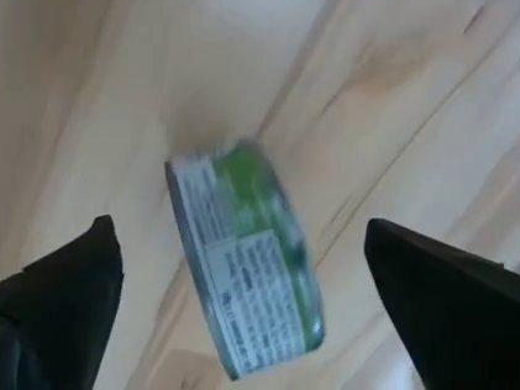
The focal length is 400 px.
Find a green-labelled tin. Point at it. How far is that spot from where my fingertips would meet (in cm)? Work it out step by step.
Where the fingertips would meet: pixel (251, 237), depth ≈ 10.9 cm
Green-labelled tin: pixel (247, 253), depth ≈ 10.8 cm
Ahead = object depth − fingertip depth = 10.8 − 10.9 = -0.1 cm
Right of the fingertips ≈ -0.1 cm
Down from the fingertips ≈ 0.4 cm
Straight-line distance = √(ahead² + right² + down²) = √((-0.1)² + (-0.1)² + 0.4²) = 0.4 cm
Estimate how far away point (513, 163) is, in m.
0.211
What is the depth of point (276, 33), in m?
0.163
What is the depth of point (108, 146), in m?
0.172
